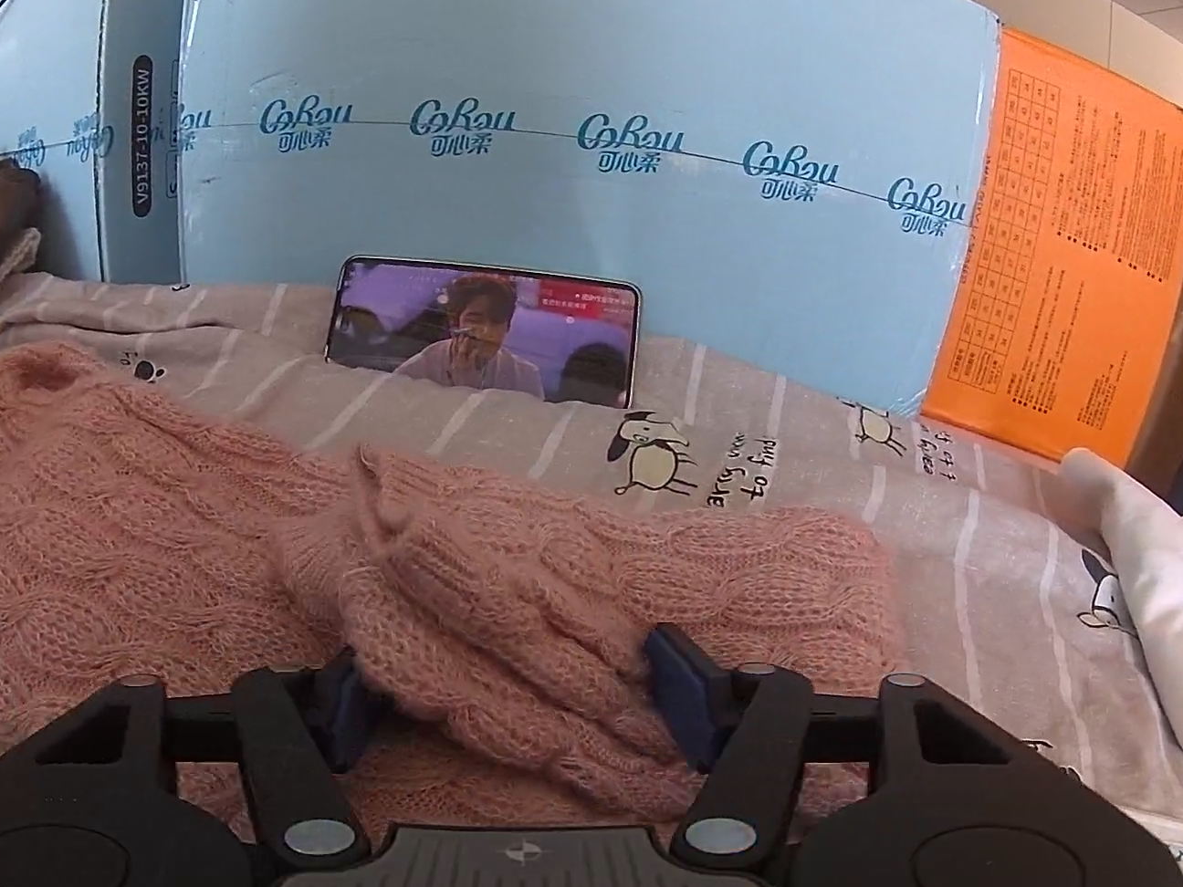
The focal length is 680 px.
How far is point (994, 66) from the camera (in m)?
0.27
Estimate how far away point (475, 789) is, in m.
0.12
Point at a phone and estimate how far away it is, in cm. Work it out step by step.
Position in the image: (552, 336)
Edge pixels: (333, 310), (635, 347)
Size in pixels = √((635 - 333)² + (347 - 310)²) = 304 px
Physical size ≈ 16.2 cm
Distance from the camera = focal length × physical size / size in pixels = 680 × 16.2 / 304 = 36.2 cm
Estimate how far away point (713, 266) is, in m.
0.34
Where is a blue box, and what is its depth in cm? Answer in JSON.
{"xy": [740, 121], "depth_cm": 30.7}
